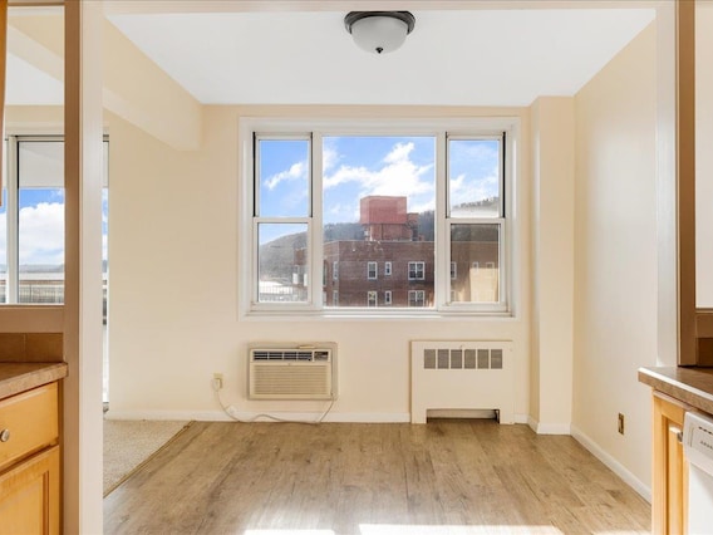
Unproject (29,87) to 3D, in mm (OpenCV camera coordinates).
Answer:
(-2322, -1281, 3312)

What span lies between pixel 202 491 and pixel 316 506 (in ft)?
2.19

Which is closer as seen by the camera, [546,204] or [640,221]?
[640,221]

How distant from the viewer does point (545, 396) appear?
3346 millimetres

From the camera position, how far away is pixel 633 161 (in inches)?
99.8

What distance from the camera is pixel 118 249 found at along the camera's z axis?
12.2 feet

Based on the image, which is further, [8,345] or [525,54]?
[525,54]

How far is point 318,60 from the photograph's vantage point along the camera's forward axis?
110 inches

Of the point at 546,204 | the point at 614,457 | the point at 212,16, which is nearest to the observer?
the point at 212,16

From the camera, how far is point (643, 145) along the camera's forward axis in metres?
2.44

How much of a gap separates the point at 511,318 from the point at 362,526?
2036 millimetres

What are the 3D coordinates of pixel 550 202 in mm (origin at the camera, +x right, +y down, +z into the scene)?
(1439, -479, 3330)

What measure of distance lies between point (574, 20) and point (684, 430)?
2.04 meters

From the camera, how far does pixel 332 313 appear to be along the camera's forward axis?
3760 millimetres

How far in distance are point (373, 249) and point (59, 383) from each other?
8.60ft

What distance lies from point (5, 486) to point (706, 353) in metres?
2.14

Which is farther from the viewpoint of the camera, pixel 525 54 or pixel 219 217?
pixel 219 217

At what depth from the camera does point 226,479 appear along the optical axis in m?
2.68

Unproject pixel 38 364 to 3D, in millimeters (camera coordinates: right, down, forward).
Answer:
(-1017, 311, 1489)

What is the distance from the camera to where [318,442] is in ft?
10.5

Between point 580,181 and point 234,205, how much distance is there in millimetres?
2615

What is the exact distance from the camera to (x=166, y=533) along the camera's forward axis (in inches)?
84.7

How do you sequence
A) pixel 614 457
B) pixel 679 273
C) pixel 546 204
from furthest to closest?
1. pixel 546 204
2. pixel 614 457
3. pixel 679 273
